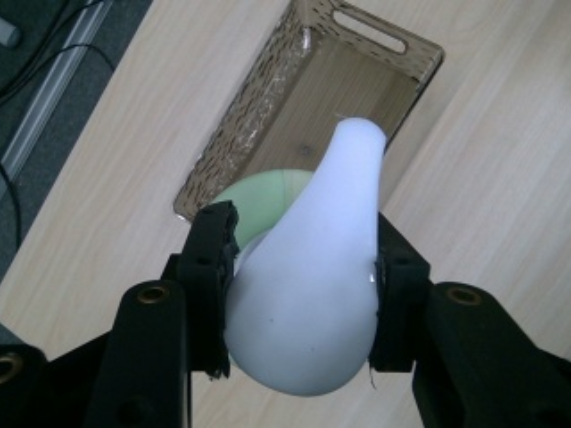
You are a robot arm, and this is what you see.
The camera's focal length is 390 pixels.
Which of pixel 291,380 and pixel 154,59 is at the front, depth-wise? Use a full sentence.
Between pixel 291,380 and pixel 154,59, the one more in the foreground is pixel 291,380.

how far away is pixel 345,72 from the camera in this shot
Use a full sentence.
In this image, the depth of pixel 345,72 is roughly 44.7 centimeters.

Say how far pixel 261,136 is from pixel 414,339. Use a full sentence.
The segment joining pixel 261,136 and pixel 414,339 has a length of 39.1 centimeters.

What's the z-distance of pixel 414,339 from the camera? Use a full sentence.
The range from the camera to pixel 414,339 is 8.5 centimeters.

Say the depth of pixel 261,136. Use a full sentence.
From the look of it, pixel 261,136 is 45.3 centimeters from the camera.

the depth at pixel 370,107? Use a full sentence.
Pixel 370,107 lies at roughly 44.4 centimeters from the camera.

